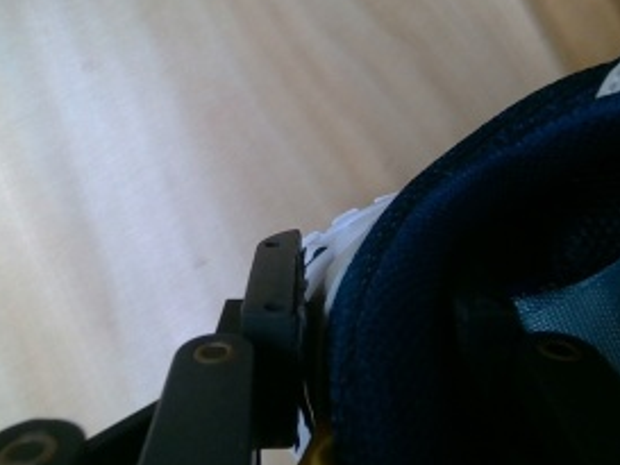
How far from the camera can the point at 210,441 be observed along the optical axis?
54 mm

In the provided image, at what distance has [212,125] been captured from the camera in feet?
0.584

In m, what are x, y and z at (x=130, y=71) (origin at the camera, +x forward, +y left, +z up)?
(0.180, 0.065, 0.059)

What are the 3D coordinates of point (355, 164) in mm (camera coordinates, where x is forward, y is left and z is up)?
(176, -16, 24)

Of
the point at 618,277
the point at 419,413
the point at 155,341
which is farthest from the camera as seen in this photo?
the point at 155,341

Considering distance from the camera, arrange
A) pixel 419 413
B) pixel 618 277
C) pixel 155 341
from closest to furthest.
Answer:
pixel 419 413, pixel 618 277, pixel 155 341

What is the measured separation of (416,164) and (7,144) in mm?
148

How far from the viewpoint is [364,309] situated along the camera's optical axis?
75 millimetres

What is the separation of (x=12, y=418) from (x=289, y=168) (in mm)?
132

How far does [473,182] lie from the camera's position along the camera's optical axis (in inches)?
3.11

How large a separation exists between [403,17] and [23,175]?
0.149 meters

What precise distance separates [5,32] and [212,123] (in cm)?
8.5

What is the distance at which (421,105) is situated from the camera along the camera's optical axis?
17.6 centimetres

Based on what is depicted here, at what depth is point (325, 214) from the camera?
0.175m

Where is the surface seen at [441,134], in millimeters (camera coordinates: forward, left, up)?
(175, -47, 35)

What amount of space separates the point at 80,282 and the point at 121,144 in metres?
0.052

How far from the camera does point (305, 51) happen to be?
0.179 metres

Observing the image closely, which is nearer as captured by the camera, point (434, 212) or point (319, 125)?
point (434, 212)

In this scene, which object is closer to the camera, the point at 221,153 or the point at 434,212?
the point at 434,212

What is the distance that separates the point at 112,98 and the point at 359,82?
9.0cm

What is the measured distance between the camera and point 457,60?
177 mm

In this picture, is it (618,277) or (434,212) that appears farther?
(618,277)

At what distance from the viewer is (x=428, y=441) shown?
7.2 centimetres
